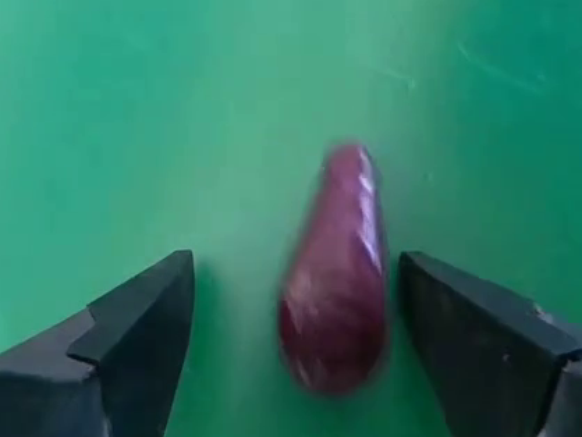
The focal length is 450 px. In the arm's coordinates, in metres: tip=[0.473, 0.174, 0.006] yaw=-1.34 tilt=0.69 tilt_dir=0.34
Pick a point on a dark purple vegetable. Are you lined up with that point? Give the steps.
Dark purple vegetable: pixel (332, 305)
Going straight down, the gripper lands at: (301, 277)
Gap right in the image ≈ 0.006 m
Gap up in the image ≈ -0.009 m
Image right, in the arm's axes = (cos(yaw), sin(yaw)) = (cos(-1.34), sin(-1.34)) = (0.229, -0.973)
Image up, in the arm's axes = (-sin(yaw), cos(yaw)) = (0.973, 0.229)
Move = gap right × image right + gap up × image up = 0.006 × (0.229, -0.973) + (-0.009) × (0.973, 0.229) = (-0.007, -0.008) m
Goal = tip + move = (0.473, 0.174) + (-0.007, -0.008) = (0.466, 0.166) m
Distance to move = √((-0.007)² + (-0.008)²) = 0.011 m
Lined up (within 0.02 m)? 0.011 < 0.02, so yes
